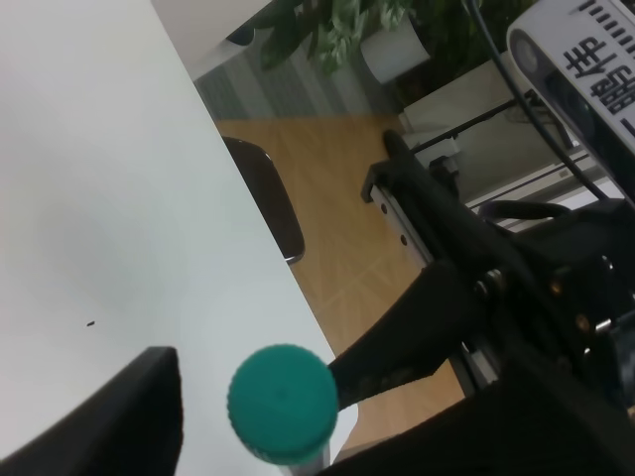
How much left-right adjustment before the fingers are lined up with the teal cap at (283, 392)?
0.4 inches left.
